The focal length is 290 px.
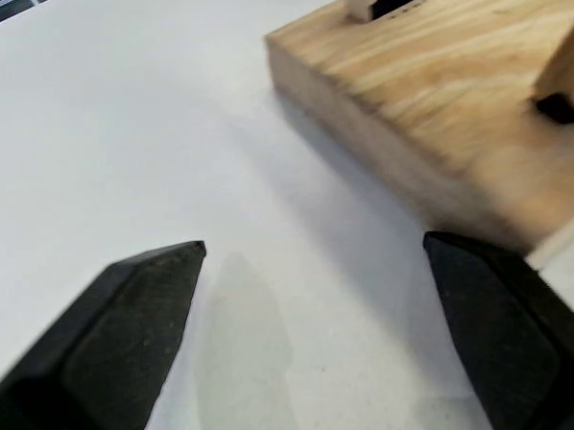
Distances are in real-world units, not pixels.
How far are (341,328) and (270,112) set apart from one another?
4.84 inches

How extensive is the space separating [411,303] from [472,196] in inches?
1.53

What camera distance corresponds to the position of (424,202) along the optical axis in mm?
98

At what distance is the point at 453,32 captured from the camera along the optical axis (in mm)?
119

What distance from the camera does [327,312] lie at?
97 mm

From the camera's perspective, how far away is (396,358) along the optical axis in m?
0.085

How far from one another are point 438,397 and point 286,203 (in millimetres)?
86

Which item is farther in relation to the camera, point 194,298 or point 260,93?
point 260,93

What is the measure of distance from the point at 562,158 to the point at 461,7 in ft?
0.311

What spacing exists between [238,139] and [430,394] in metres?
0.137

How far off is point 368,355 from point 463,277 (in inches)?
1.47

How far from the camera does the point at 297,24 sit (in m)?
0.156

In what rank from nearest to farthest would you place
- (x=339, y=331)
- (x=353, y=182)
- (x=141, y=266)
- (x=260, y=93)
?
(x=141, y=266)
(x=339, y=331)
(x=353, y=182)
(x=260, y=93)

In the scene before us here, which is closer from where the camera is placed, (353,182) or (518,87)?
(518,87)

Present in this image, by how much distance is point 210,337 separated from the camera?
0.097 metres

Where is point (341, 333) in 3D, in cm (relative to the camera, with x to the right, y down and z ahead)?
(1.8, 3.9, 9.2)

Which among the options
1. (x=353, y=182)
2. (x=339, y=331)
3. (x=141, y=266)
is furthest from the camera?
(x=353, y=182)

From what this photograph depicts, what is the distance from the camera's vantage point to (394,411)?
7.7 cm

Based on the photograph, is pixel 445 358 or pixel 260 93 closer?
pixel 445 358

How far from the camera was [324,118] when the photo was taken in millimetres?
143

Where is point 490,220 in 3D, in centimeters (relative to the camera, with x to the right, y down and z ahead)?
(5.2, 0.1, 7.4)

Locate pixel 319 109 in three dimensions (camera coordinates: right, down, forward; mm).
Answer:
(16, -51, 145)

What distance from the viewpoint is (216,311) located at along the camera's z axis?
0.103 meters
